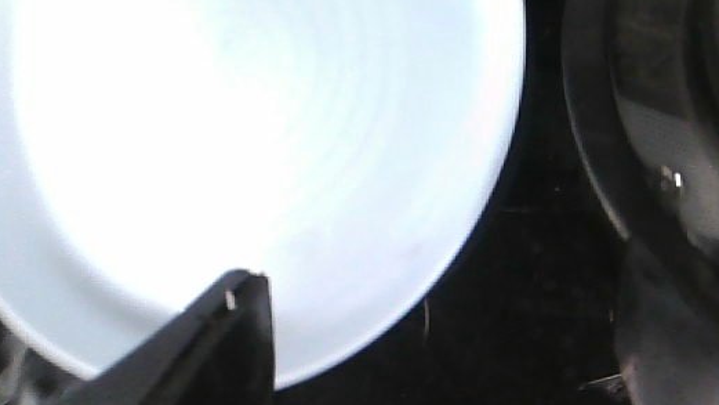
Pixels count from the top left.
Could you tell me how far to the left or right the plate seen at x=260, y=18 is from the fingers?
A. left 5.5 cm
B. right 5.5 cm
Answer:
A.
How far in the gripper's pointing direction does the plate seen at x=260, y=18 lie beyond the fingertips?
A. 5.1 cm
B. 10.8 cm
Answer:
B.
